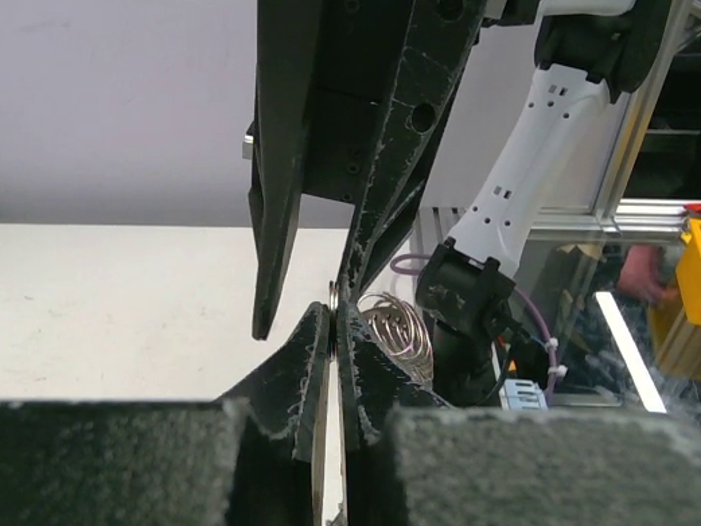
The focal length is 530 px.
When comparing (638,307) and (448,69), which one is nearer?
(448,69)

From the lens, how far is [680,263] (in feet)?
2.242

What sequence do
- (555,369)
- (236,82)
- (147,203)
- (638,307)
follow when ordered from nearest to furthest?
(555,369), (638,307), (236,82), (147,203)

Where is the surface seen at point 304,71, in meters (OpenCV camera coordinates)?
(-0.015, -0.061, 0.165)

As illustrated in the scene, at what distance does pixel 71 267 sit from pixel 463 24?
0.706 metres

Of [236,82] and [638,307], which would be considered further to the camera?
[236,82]

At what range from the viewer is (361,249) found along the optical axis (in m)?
0.169

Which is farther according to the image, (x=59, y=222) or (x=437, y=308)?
(x=59, y=222)

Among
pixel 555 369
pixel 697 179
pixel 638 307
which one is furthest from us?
pixel 697 179

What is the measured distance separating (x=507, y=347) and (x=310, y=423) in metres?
0.571

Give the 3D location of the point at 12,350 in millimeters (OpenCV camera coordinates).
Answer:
(-393, 102, 600)

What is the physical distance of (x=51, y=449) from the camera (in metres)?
0.032

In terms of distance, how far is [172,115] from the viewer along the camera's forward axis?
74.1 centimetres

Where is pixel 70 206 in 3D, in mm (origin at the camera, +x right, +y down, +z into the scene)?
(-458, -93, 846)

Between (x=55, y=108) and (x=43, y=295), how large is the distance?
27.8cm

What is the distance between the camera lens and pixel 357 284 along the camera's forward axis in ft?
0.562

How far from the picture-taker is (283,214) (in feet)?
0.553

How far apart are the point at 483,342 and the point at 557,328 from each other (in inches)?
5.97

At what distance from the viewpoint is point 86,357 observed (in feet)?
1.944

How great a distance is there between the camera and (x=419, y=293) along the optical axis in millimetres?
517

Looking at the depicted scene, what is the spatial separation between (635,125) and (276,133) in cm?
69.4

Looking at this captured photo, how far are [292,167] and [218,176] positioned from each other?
26.18 inches

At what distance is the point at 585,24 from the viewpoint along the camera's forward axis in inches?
17.39
